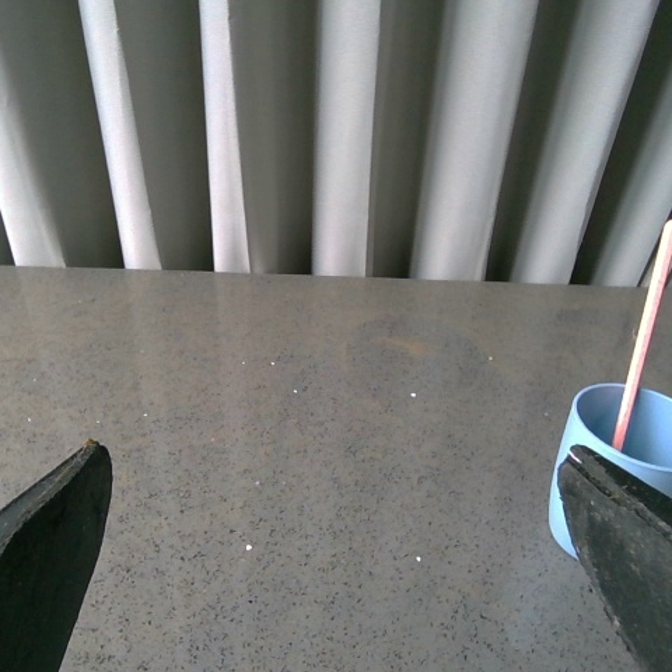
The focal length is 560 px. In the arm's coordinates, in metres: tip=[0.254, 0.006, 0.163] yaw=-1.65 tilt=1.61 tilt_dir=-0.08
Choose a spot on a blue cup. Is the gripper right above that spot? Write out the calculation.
Blue cup: at (669, 448)
Going straight down, the gripper lands: below the image
Gap right in the image ≈ 0.242 m
Gap up in the image ≈ 0.197 m
Image right, in the arm's axes = (cos(yaw), sin(yaw)) = (cos(-1.65), sin(-1.65)) = (-0.079, -0.997)
Image up, in the arm's axes = (-sin(yaw), cos(yaw)) = (0.997, -0.079)
Move = gap right × image right + gap up × image up = 0.242 × (-0.079, -0.997) + 0.197 × (0.997, -0.079) = (0.177, -0.257) m
New position = tip + move = (0.254, 0.006) + (0.177, -0.257) = (0.431, -0.251) m
Length of the move = √(0.177² + (-0.257)²) = 0.312 m
Lined up (within 0.02 m)? 0.312 ≥ 0.02, so no
